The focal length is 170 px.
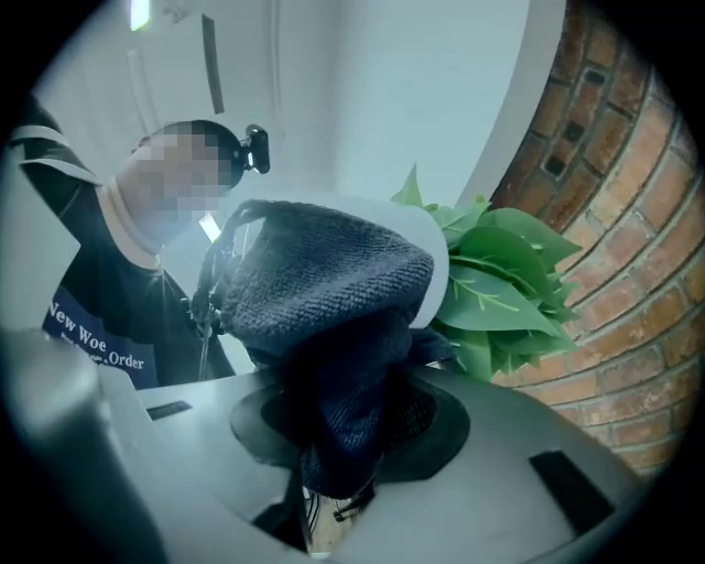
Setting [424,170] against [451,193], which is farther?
[424,170]

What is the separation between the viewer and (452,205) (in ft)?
0.938

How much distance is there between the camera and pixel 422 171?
1.146 ft

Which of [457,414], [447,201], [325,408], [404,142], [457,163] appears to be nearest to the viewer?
[457,414]

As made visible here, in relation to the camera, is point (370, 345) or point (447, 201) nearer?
point (370, 345)

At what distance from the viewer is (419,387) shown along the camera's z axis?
6.0cm

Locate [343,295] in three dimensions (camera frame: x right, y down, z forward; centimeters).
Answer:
(-0.3, 0.6, 6.5)

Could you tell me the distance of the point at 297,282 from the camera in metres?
0.069

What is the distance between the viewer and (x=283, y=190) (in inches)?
70.63

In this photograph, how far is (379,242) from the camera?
0.071 metres

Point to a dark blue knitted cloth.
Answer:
(318,297)

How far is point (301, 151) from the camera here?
1.465 metres

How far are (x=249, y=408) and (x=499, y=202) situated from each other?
1.671 ft

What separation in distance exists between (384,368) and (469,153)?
0.351 meters

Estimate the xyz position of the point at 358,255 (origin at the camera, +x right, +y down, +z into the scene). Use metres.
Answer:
(0.003, -0.011, 0.071)

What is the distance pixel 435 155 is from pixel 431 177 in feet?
0.166

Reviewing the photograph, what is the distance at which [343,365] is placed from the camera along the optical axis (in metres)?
0.072

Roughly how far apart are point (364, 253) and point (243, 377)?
79mm
